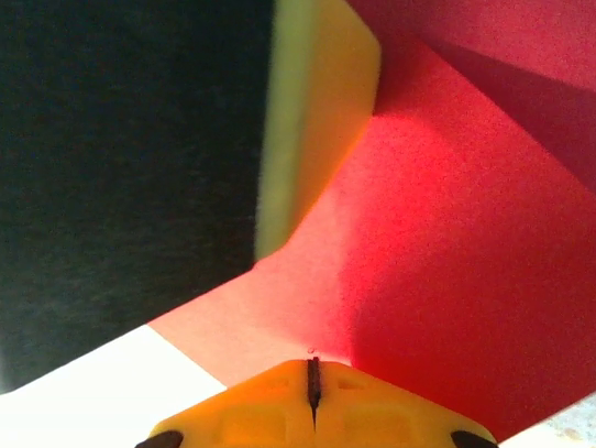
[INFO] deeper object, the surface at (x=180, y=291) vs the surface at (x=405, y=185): The surface at (x=405, y=185)
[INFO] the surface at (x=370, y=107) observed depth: 77 millimetres
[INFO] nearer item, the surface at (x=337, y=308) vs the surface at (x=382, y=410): The surface at (x=382, y=410)
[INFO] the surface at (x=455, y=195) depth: 79 millimetres
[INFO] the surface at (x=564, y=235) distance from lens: 72 millimetres
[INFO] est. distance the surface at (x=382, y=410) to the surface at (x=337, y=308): 32 millimetres
